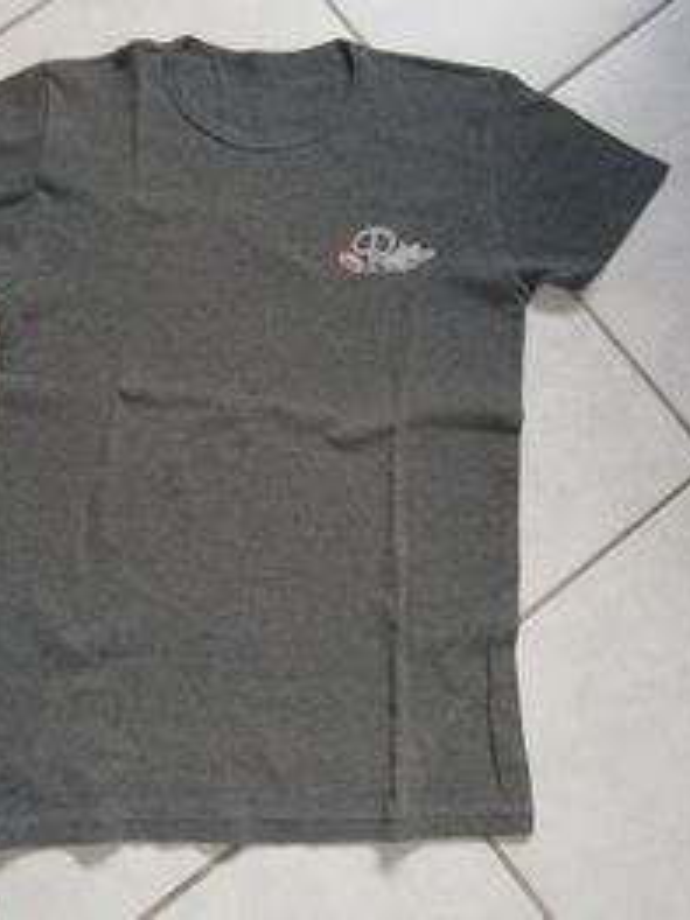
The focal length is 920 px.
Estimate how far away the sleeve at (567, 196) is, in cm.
78.8
